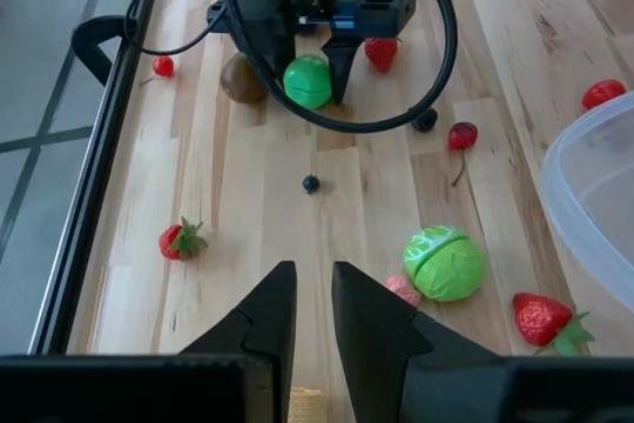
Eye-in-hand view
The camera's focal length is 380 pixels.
* **the green ball at (443,257) est. width:** 0.047 metres
* **the green ball at (443,257) compared to the red cherry at (607,89), nearer:** The green ball
